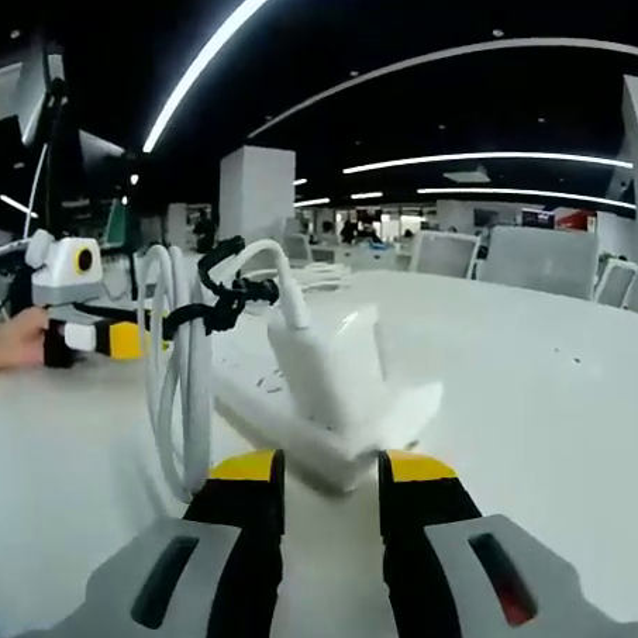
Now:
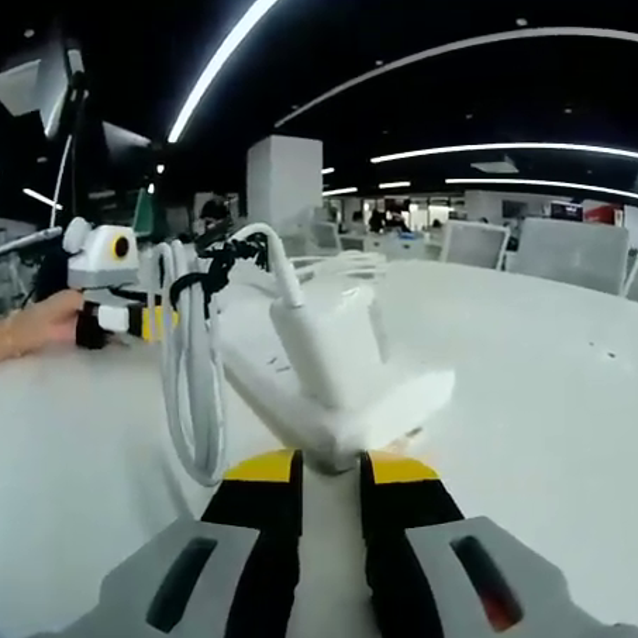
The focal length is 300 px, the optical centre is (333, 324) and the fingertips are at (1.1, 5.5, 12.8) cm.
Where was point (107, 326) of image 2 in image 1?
[74, 344]
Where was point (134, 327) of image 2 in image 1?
[102, 345]
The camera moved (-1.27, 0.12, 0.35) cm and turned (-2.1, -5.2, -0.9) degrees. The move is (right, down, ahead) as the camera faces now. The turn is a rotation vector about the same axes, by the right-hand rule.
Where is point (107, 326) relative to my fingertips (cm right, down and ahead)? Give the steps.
Same point in image 1: (74, 344)
Lens distortion: too large to triangulate
Depth: about 20.4 cm
Right of the camera: about -19.4 cm
Down from the camera: about 0.1 cm
From the fingertips = (right, down, depth) - fingertips = (-19.4, 0.1, 20.4) - (1.1, 5.5, 12.8) = (-20.5, -5.4, 7.6) cm
Between the fingers? no
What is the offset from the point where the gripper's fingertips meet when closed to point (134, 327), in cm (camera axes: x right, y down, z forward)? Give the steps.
Same point in image 1: (102, 345)
Lens distortion: too large to triangulate
Depth: about 21.1 cm
Right of the camera: about -16.7 cm
Down from the camera: about 0.2 cm
From the fingertips = (right, down, depth) - fingertips = (-16.7, 0.2, 21.1) - (1.1, 5.5, 12.8) = (-17.8, -5.3, 8.3) cm
Between the fingers? no
